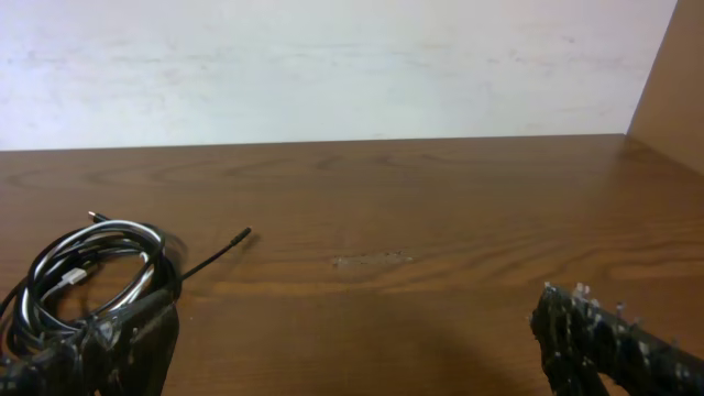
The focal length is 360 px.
Prompt: What distance separates the raised wooden side panel at x=671, y=88 from the camera in cm? Leave out the unit.
Response: 55.4

Prompt: how far away is the surface at x=391, y=360 from the camera in this shot
Use cm. Leave out the unit.
Response: 26.7

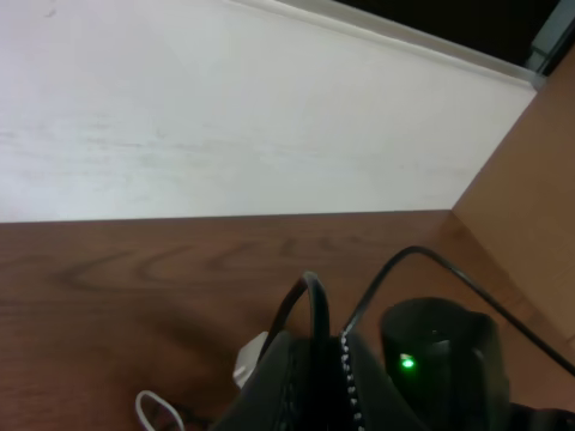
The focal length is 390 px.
Prompt: What distance separates the white wall at x=175, y=107 from the camera in cm? Leave out the unit.
Response: 52.4

Prompt: how far away is the surface at x=375, y=71 from the camera in this shot
Use cm. Leave out the unit.
Response: 60.3

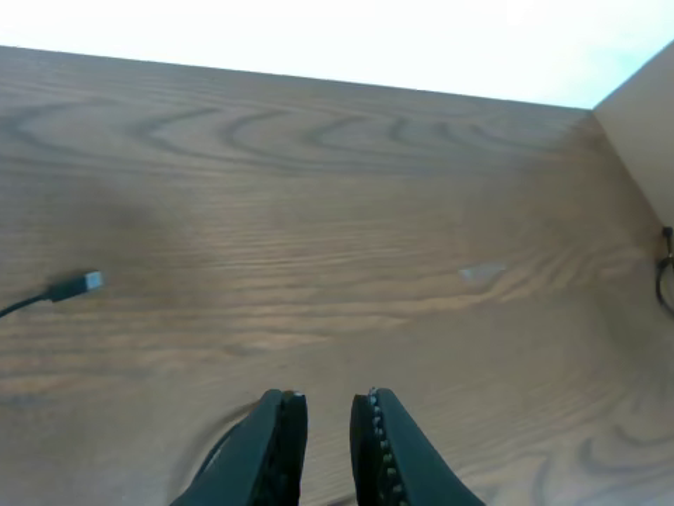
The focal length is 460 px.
Prompt: What distance separates the plug at x=87, y=283 from the camera in cm? Leave out the unit.
Response: 37.0

Prompt: how far away is the surface at x=669, y=124 from the camera in this shot
Use cm. Leave out the unit.
Response: 82.8

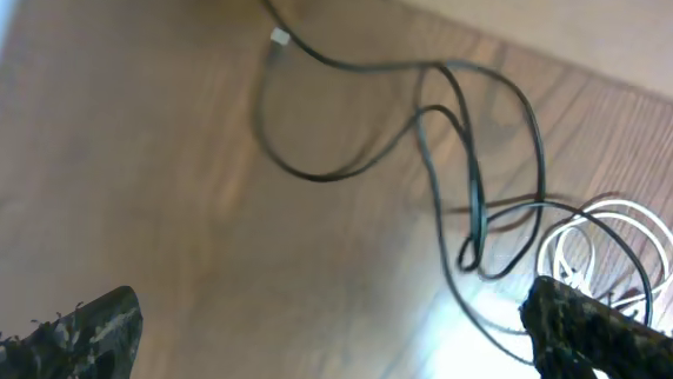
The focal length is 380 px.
Prompt: What distance separates the surface at x=387, y=230 from the camera in cm? Leave out the unit.
Response: 38.5

Prompt: how far away is the white coil at x=610, y=238 from the camera in this shot
Use cm. Leave out the unit.
Response: 35.6

